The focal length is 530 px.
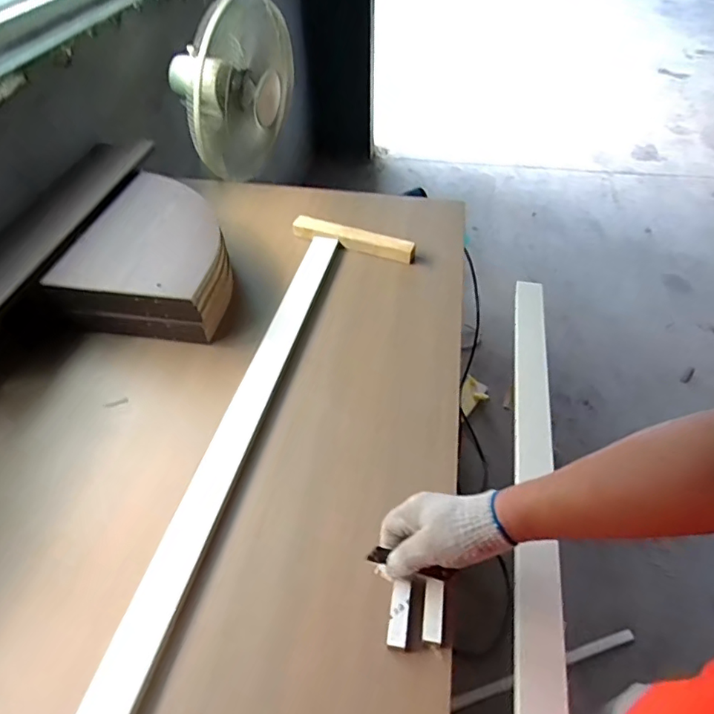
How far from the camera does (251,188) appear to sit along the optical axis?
1.244 m

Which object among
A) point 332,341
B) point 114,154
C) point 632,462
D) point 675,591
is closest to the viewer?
point 632,462

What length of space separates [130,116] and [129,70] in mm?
106

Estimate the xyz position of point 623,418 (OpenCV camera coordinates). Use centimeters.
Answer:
(93.2, 21.7, 185.8)

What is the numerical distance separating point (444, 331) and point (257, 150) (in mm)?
747

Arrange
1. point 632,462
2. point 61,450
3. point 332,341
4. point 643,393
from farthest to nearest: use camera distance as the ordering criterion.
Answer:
point 643,393 → point 332,341 → point 61,450 → point 632,462

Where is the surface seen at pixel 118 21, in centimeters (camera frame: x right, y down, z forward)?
(-54.5, -76.6, 121.3)

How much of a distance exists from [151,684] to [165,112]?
4.469 feet

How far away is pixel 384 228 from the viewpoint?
3.763 ft

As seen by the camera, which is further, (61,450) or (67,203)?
(67,203)

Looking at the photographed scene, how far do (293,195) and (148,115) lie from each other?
0.516m

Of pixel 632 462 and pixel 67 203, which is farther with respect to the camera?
pixel 67 203

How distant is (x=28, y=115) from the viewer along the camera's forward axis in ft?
3.224

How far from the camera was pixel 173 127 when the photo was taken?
1.466 metres

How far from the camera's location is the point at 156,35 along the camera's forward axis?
136.8cm

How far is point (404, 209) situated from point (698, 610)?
1257 mm

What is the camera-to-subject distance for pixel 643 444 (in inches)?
18.14

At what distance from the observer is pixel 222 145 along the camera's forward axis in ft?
4.435

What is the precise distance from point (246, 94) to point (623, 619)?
163.8 centimetres

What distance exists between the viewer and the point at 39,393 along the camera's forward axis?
76.3 cm

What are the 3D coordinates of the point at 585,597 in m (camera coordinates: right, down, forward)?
(0.601, 0.632, 1.397)

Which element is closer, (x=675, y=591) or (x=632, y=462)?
(x=632, y=462)

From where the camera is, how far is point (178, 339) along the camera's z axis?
902 millimetres
